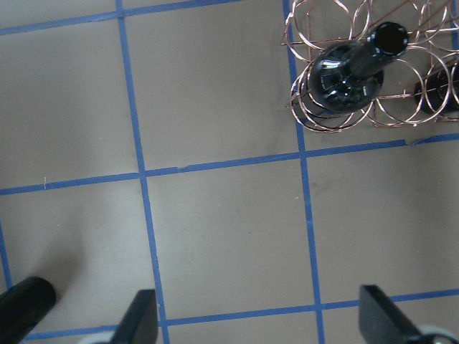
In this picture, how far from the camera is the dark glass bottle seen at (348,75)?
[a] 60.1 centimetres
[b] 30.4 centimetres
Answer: [b]
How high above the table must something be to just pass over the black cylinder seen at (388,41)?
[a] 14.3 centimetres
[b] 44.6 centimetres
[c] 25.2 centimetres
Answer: [c]
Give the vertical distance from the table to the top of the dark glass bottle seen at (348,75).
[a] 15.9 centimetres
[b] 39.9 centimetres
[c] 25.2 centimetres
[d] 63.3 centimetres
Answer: [c]
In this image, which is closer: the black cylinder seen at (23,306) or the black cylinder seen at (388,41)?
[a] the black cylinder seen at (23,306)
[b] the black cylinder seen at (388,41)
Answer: [b]
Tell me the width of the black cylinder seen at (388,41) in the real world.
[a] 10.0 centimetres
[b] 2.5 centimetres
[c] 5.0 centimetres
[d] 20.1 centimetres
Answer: [b]
